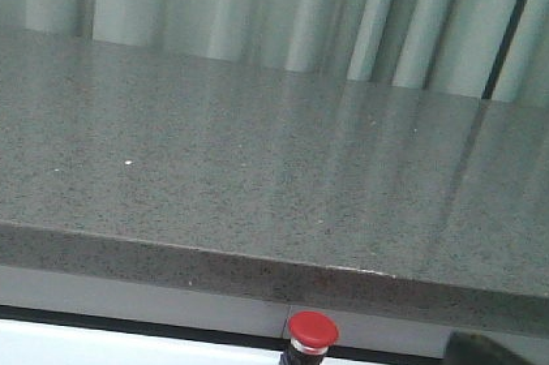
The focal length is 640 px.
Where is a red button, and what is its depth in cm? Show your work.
Position in the image: (312, 329)
Endpoints: (290, 329), (338, 329)
Span in the image = 338 − 290 = 48 px
True span ≈ 3.7 cm
Depth = focal length × true span / span in the image = 640 × 3.7 / 48 = 49.3 cm
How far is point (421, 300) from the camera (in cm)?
54.5
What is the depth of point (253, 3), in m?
1.097
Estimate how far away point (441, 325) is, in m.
0.561
